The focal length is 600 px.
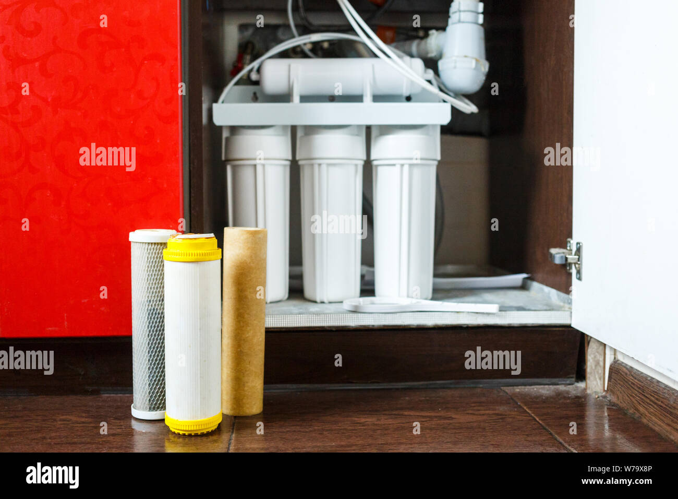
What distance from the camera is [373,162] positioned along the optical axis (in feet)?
3.74

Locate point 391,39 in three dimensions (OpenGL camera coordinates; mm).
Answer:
(120, 475, -1361)

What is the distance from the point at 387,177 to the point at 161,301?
19.2 inches

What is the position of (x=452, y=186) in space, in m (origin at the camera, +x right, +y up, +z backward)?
(0.28, 0.16, -1.50)

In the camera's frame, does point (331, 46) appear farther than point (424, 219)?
Yes

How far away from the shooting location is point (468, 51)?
1.15 metres

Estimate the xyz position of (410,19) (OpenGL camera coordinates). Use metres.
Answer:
(0.17, 0.54, -1.42)

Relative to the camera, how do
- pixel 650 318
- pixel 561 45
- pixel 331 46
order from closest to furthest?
pixel 650 318, pixel 561 45, pixel 331 46

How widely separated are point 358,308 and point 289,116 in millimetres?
369

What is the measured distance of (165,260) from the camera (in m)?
0.79

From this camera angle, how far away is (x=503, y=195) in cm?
140

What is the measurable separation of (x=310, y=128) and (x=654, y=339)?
26.1 inches

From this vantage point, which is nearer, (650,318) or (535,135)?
(650,318)

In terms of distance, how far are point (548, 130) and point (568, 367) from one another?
0.44 metres

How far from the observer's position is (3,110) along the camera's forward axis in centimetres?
90

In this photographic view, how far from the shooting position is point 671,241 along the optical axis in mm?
736

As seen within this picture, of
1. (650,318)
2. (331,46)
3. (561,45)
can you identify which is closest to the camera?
(650,318)

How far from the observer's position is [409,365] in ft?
3.27

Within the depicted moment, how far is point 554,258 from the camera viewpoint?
1020 millimetres

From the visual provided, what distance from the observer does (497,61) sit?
4.51ft

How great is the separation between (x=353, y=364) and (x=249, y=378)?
0.20m

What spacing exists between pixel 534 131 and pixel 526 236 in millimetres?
220
